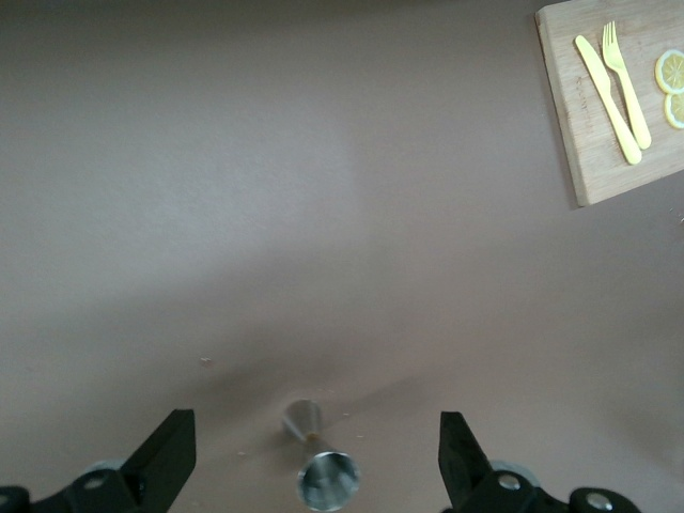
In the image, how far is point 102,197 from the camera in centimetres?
36.3

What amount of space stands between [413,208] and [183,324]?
262 millimetres

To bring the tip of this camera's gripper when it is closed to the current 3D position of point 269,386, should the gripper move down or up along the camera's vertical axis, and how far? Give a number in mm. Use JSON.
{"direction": "down", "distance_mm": 64}

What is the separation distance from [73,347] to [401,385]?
1.061 ft

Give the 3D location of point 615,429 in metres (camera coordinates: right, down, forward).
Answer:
(0.366, 0.229, 0.558)

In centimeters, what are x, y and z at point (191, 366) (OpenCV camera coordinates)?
(-14.7, 10.0, 39.3)

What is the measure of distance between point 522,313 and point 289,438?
1.010ft

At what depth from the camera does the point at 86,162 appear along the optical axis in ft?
1.174

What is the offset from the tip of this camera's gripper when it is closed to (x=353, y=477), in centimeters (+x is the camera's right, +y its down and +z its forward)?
(1.6, 10.8, 15.9)

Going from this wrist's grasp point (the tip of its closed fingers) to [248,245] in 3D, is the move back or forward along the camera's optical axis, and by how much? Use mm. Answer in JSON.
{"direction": "forward", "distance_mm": 238}

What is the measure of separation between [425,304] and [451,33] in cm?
30.1

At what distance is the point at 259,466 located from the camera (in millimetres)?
416

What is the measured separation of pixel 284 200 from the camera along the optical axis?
411mm

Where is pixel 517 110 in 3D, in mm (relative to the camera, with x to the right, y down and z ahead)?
(203, -178, 485)

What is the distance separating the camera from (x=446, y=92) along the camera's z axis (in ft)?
1.500

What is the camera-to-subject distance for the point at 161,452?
12.3 cm

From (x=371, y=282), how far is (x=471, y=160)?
0.182 m

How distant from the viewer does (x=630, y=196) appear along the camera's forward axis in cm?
54.4

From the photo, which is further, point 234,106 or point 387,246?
point 387,246

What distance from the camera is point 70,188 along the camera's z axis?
0.355 meters

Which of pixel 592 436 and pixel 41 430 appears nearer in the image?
pixel 41 430

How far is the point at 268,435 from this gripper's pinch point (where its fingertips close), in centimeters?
28.6

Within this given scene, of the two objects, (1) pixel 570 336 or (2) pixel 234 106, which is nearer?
(2) pixel 234 106

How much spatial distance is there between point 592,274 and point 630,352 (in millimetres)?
129

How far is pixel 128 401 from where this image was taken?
37.8 centimetres
